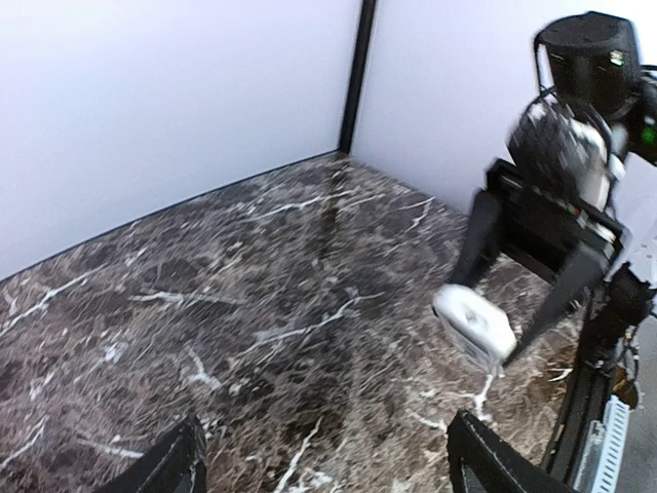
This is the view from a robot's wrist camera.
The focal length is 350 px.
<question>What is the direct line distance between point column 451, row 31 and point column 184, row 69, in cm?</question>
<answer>My estimate is 57.7 centimetres.</answer>
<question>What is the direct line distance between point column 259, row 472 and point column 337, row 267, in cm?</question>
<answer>My estimate is 32.6 centimetres.</answer>
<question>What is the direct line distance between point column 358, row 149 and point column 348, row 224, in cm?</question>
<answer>My estimate is 42.2 centimetres.</answer>
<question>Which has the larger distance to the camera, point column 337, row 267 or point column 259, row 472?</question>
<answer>The farther one is point column 337, row 267.</answer>
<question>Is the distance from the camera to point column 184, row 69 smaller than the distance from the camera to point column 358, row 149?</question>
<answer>Yep.</answer>
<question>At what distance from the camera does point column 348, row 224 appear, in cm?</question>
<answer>The camera is 64.1 centimetres from point column 348, row 224.</answer>
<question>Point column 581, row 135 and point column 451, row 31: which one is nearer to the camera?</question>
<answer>Pretty sure it's point column 581, row 135.</answer>
